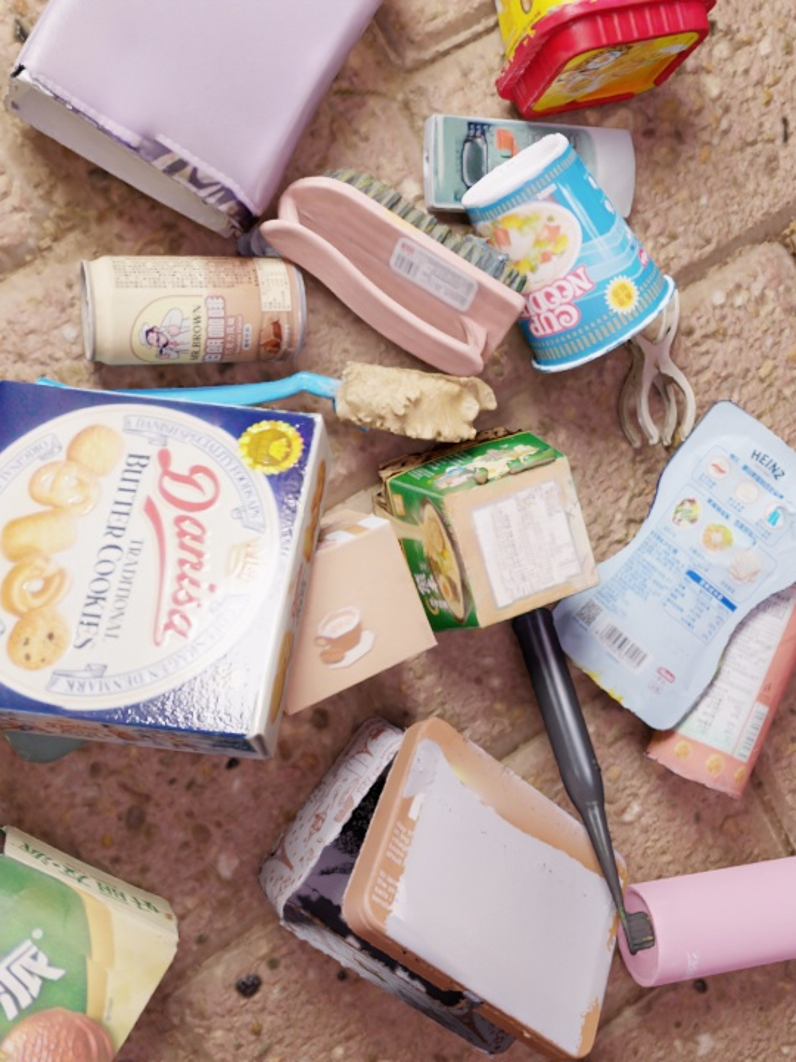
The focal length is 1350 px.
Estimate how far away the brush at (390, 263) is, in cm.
75.0
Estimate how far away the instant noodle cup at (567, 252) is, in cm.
79.2
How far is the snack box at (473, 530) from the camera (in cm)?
79.5
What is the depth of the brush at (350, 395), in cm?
76.5
